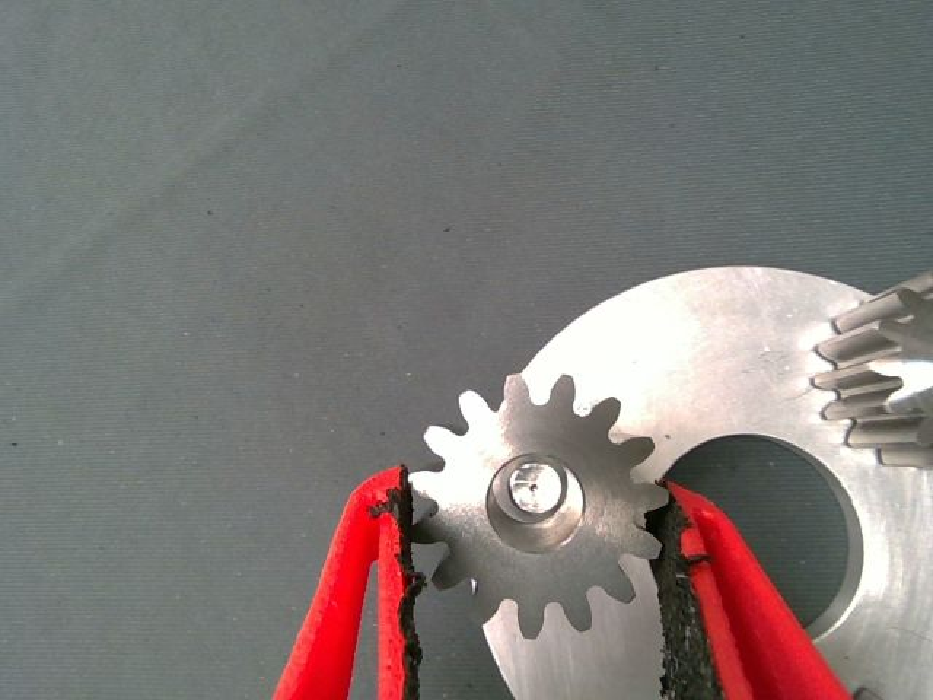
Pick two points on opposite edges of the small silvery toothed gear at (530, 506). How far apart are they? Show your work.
Real size: about 3.6 cm
Edge pixels: (433, 514), (667, 495)
Apparent size = sqrt((667 - 433)^2 + (514 - 495)^2) = 235 px
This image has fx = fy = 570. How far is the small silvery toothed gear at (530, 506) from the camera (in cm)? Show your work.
Depth = focal length * real size / apparent size = 570 * 3.6 / 235 = 8.7 cm
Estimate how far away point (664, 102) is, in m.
0.160
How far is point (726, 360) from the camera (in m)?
0.140
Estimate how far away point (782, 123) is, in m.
0.156
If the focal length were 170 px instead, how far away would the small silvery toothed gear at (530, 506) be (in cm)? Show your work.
Depth = focal length * real size / apparent size = 170 * 3.6 / 235 = 2.6 cm
